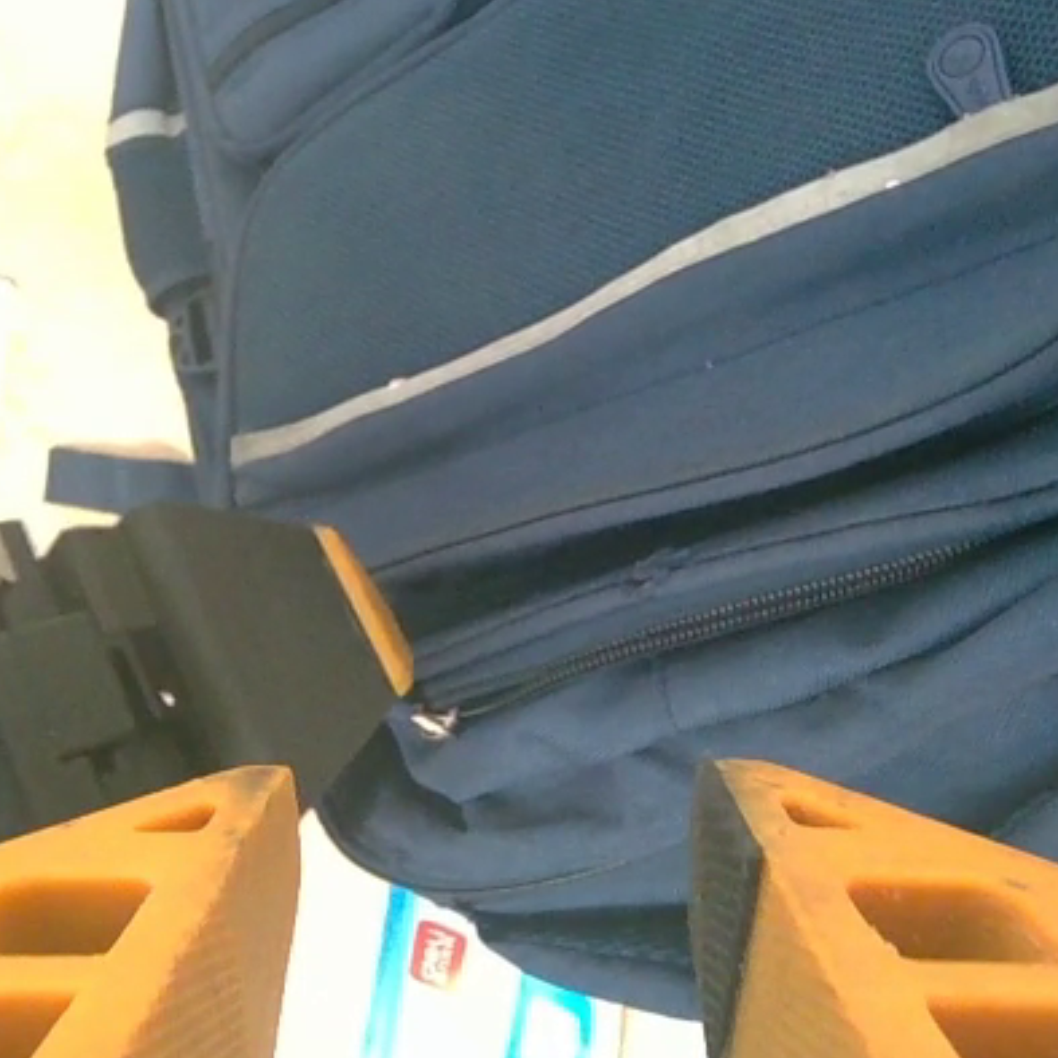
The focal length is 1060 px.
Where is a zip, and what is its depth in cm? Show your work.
Location: (763, 610)
Edges: (416, 726), (985, 540)
Span in the image = sqrt((985 - 416)**2 + (726 - 540)**2) = 599 px
Actual span ~ 11.6 cm
Distance = focal length * actual span / span in the image = 1060 * 11.6 / 599 = 20.5 cm
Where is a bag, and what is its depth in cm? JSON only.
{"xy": [796, 315], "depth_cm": 21.0}
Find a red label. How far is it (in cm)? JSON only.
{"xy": [436, 959], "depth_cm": 32.2}
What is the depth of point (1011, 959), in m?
0.07
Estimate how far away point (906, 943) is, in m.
0.07
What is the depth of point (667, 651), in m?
0.20
